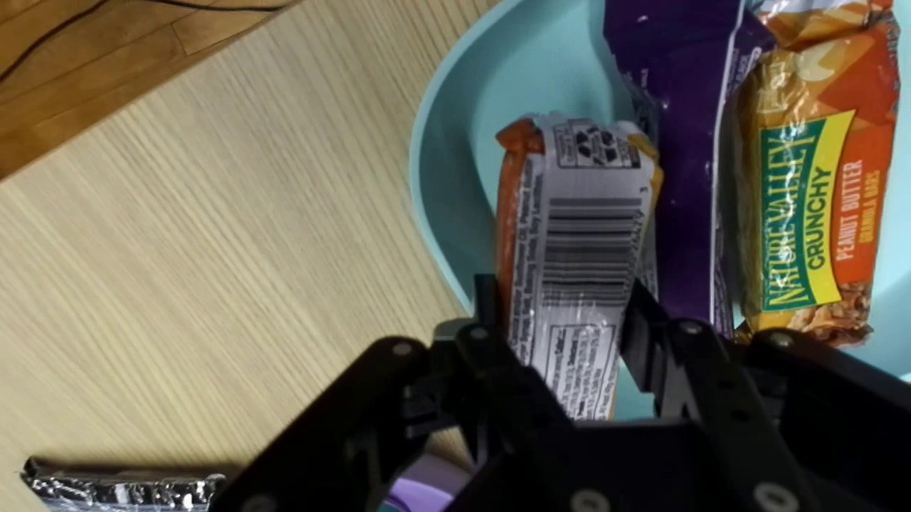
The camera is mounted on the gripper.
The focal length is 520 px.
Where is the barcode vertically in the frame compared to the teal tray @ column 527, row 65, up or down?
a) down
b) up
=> a
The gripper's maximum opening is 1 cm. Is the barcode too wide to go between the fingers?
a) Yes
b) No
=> a
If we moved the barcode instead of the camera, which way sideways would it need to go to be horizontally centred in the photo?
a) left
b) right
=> a
